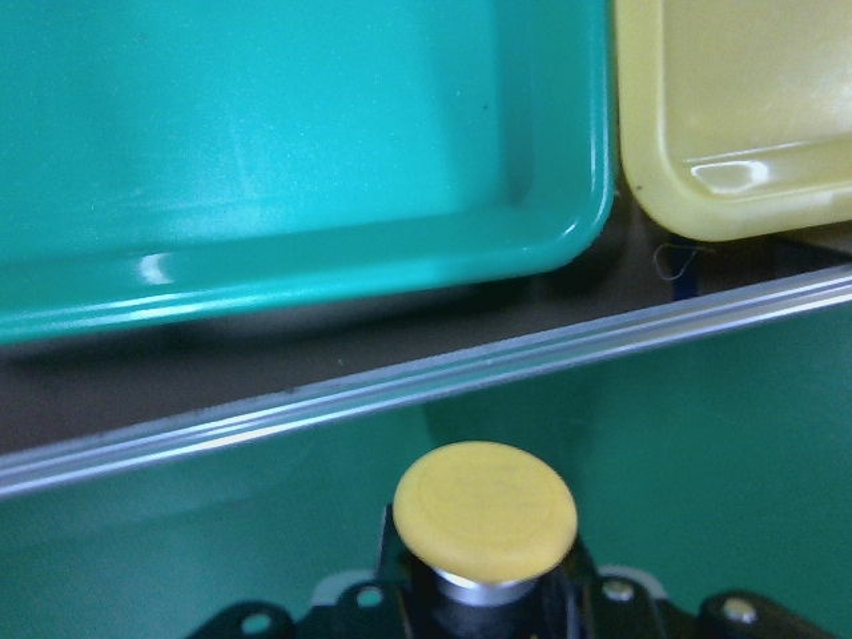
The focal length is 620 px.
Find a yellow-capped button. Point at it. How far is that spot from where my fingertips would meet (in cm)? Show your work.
Where the fingertips would meet: pixel (474, 542), depth ≈ 16.0 cm
Yellow-capped button: pixel (483, 511), depth ≈ 12.6 cm
Ahead = object depth − fingertip depth = 12.6 − 16.0 = -3.4 cm
Right of the fingertips ≈ -0.1 cm
Down from the fingertips ≈ -1.8 cm
Total distance = √(ahead² + right² + down²) = √((-3.4)² + (-0.1)² + (-1.8)²) = 3.8 cm
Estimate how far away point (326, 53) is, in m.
0.206
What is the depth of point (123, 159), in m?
0.211
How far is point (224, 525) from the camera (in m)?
0.182
